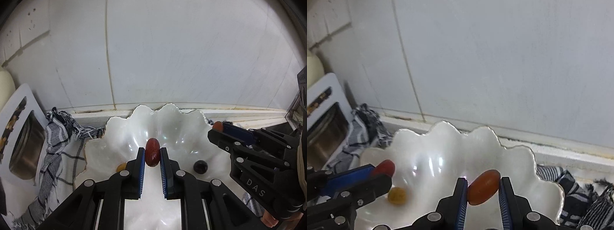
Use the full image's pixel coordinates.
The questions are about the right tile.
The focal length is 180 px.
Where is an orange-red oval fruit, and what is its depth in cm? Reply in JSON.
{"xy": [483, 186], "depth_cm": 11.6}
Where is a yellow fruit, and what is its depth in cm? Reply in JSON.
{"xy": [397, 195], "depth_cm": 21.5}
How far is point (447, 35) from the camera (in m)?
0.18
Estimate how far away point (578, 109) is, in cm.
19.0
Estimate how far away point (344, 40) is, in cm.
21.6
